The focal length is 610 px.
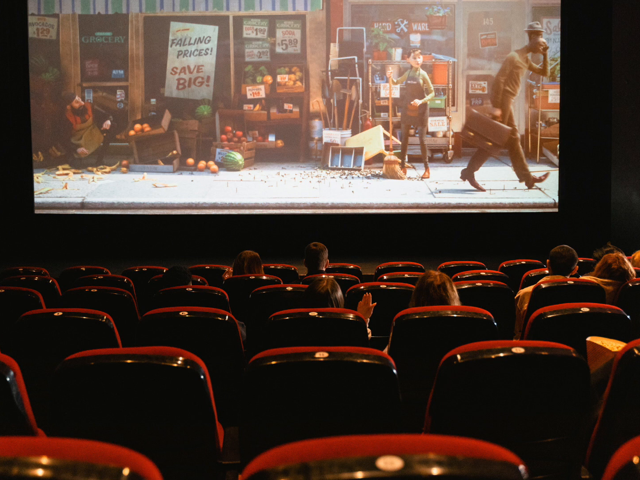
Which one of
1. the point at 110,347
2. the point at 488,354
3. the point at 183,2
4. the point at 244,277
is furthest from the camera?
the point at 183,2

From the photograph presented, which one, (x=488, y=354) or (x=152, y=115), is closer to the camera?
(x=488, y=354)

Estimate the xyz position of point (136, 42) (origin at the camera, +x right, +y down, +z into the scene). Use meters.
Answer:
(-2.62, -2.82, 8.60)

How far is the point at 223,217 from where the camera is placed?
9.25m

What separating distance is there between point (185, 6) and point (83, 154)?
8.42 ft

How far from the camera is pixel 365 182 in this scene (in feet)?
29.0

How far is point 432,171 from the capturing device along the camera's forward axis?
8924 millimetres

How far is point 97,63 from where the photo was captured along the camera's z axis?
8.60 metres

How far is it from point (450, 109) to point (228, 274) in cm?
495

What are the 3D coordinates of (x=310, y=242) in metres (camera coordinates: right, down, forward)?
(-0.16, 0.04, 9.60)

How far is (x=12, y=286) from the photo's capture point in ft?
13.8

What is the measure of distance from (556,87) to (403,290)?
6675 millimetres

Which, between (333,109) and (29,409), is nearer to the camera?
(29,409)

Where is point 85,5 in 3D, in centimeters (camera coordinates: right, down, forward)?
(-331, -331, 850)

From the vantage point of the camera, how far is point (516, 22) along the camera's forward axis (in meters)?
8.80

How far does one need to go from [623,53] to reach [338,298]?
7908 mm

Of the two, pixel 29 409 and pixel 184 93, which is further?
pixel 184 93

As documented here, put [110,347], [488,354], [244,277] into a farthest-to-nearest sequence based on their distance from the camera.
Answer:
[244,277] → [110,347] → [488,354]

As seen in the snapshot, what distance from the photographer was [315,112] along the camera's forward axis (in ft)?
28.7

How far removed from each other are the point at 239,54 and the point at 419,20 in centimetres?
259

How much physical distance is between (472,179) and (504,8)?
247cm

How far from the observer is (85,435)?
146 centimetres

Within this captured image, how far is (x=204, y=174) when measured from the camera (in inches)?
345
